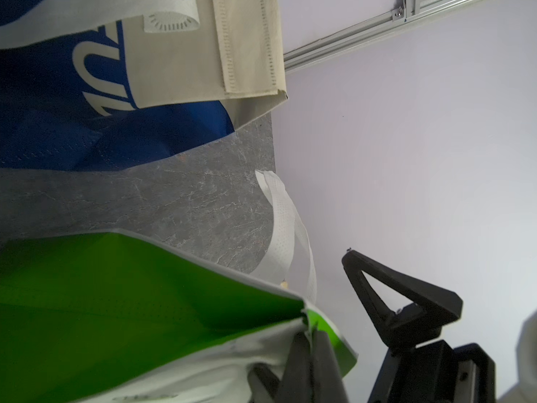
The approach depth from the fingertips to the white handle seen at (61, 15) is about 9 centimeters.
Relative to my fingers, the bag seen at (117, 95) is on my left.
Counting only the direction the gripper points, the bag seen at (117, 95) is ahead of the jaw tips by 9 centimeters.
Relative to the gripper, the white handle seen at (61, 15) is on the left.
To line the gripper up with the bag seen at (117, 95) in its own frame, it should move 11 centimeters to the left and 8 centimeters up.
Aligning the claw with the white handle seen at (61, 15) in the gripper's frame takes 12 centimeters to the left and 11 centimeters up.
